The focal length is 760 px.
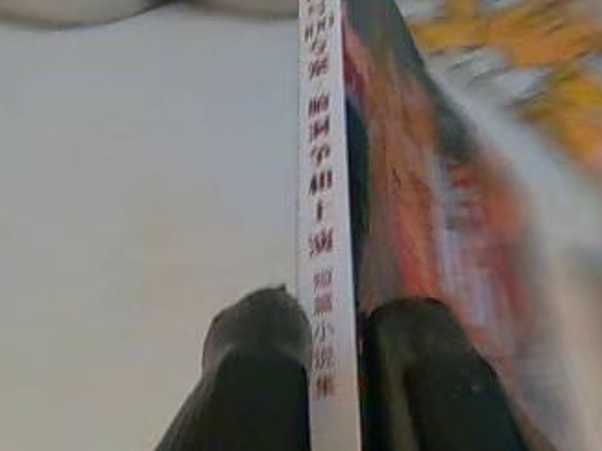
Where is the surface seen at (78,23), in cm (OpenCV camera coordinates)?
(-27.0, -24.4, 91.4)

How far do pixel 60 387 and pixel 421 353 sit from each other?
0.338 meters

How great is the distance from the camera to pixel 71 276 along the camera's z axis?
462mm

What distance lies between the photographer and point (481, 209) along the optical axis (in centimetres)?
19.9

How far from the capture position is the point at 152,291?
45.9 cm

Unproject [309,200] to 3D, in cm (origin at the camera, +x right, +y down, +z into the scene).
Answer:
(0.1, -0.3, 10.2)

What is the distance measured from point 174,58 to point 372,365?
0.778 meters

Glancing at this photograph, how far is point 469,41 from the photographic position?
0.988 metres

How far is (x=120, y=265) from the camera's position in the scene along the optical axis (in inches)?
18.87

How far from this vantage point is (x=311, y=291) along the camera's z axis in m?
0.094

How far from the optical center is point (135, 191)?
0.561 metres

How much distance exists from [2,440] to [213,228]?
222 millimetres

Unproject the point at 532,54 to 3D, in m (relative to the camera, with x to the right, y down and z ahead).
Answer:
(0.290, -0.213, 0.965)

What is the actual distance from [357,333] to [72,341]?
35.2 cm

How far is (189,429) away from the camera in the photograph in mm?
71

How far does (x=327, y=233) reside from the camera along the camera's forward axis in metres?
0.098
